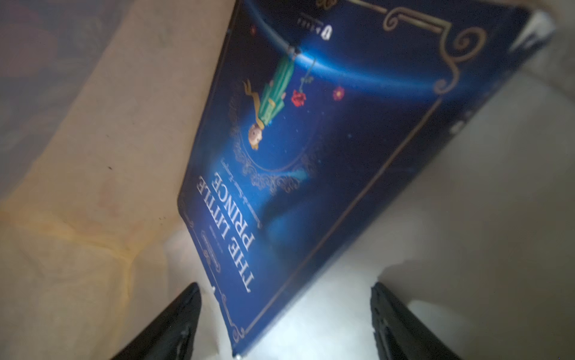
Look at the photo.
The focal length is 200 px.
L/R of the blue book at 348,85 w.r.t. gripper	right
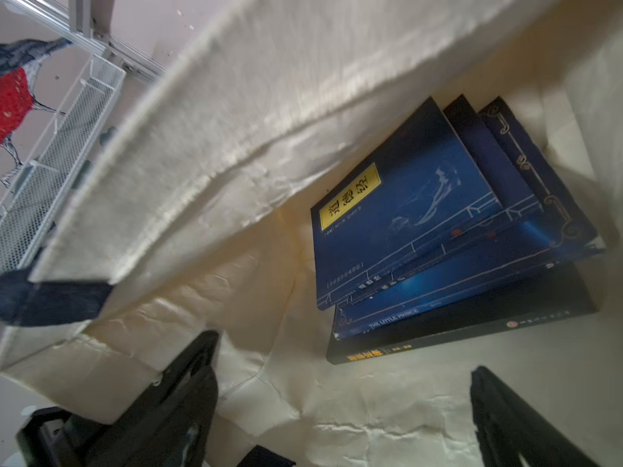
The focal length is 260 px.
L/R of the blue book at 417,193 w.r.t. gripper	right
